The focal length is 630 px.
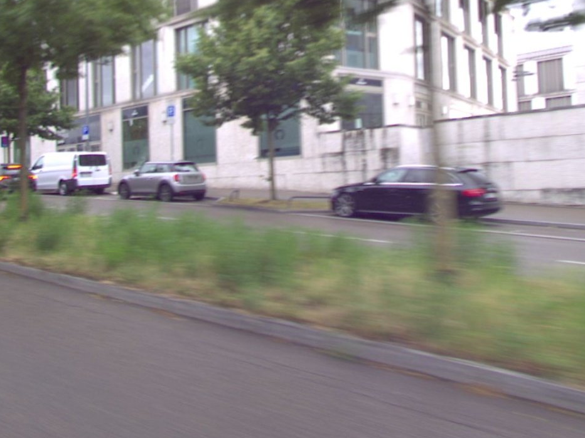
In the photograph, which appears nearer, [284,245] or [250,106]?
[284,245]

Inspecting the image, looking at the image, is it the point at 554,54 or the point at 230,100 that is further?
the point at 554,54

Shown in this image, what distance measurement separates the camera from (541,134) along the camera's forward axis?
20.5m

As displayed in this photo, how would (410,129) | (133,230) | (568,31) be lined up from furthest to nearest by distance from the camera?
(410,129)
(133,230)
(568,31)

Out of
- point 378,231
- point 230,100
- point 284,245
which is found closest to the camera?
point 284,245

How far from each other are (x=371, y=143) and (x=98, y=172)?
1166cm

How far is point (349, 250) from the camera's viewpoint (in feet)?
24.4

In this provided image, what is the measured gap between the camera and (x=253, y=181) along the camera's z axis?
29.3 m

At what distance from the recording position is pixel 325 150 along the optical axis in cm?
2643

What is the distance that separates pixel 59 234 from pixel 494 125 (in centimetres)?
1655

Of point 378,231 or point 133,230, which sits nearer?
point 133,230

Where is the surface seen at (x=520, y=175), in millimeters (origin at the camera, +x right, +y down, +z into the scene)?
(7664, -1422, 21037)

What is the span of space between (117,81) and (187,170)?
17314 millimetres

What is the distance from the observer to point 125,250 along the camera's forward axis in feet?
26.8

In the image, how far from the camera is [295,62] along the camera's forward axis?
17480 millimetres

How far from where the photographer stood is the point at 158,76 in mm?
34488

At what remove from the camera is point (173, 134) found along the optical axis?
109 ft

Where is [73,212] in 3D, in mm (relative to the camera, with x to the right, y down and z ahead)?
(-3618, -107, 10386)

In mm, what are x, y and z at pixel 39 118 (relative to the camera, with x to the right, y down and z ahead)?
(-12637, -4918, 30981)

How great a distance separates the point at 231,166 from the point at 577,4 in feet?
82.9

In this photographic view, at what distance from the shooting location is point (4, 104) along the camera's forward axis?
30.1m

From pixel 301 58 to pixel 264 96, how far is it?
6.72 feet

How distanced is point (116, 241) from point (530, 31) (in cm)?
610
